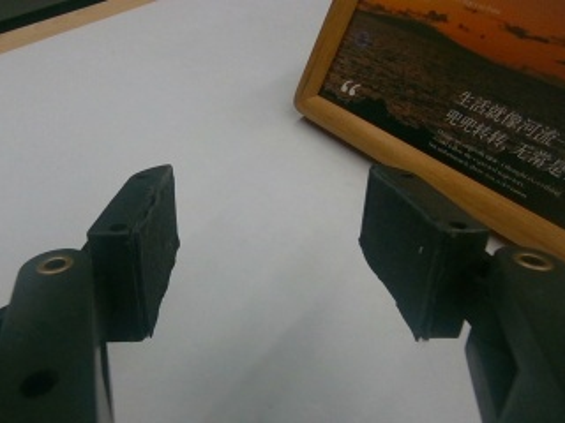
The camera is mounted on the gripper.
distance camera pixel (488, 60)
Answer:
0.188m
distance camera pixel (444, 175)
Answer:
0.201m
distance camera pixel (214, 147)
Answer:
0.230m
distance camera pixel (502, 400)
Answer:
0.069m
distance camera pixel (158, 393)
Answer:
0.135m
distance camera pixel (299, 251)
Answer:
0.182m
